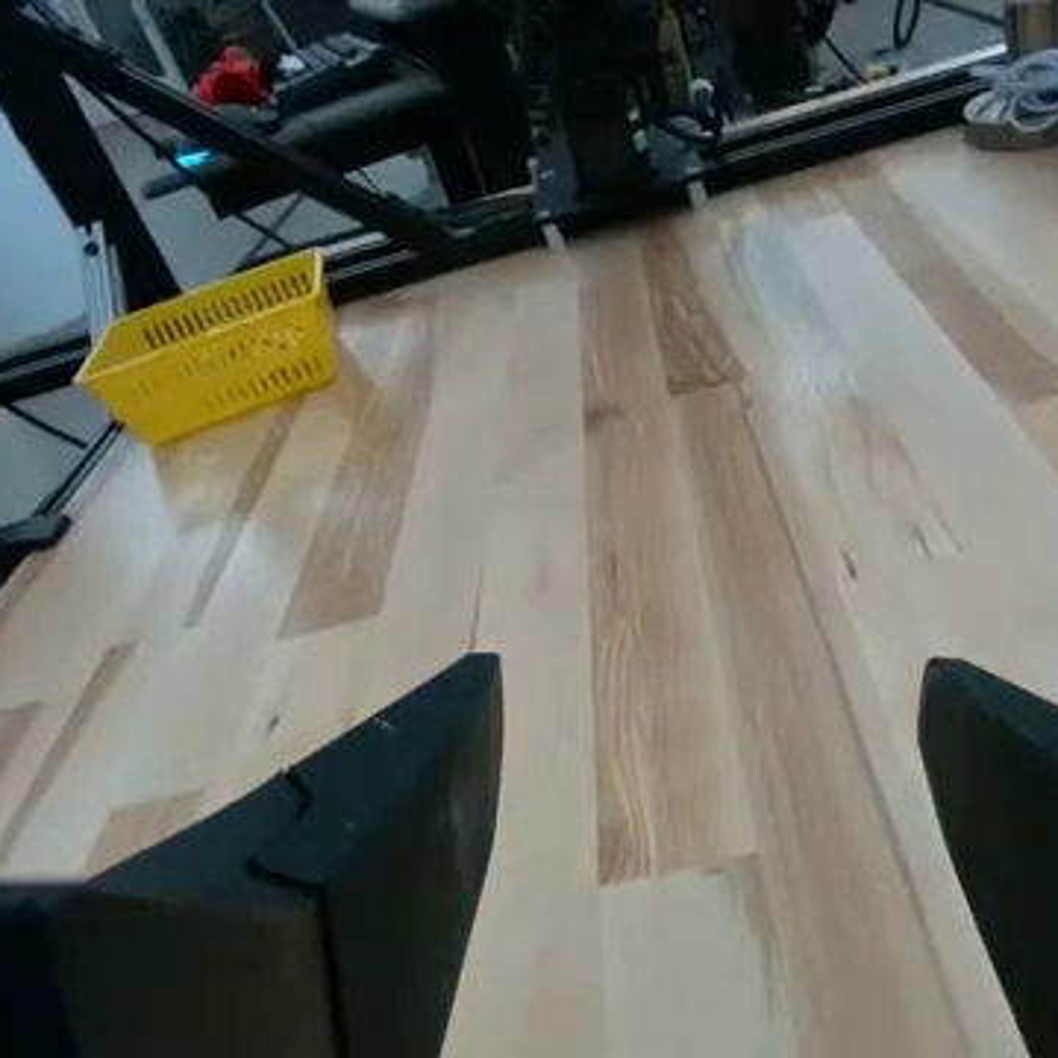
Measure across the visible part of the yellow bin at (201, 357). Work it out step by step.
True size: about 14.8 cm
Edges: (96, 396), (330, 311)
Size in pixels = sqrt((330 - 96)^2 + (396 - 311)^2) = 249 px
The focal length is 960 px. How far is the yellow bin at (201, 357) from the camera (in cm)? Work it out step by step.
Depth = focal length * true size / size in pixels = 960 * 14.8 / 249 = 57.1 cm
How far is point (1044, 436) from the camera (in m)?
0.359
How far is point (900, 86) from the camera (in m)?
0.710
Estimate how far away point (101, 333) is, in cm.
64.1
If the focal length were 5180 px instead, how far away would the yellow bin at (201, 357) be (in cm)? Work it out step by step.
Depth = focal length * true size / size in pixels = 5180 * 14.8 / 249 = 307.9 cm
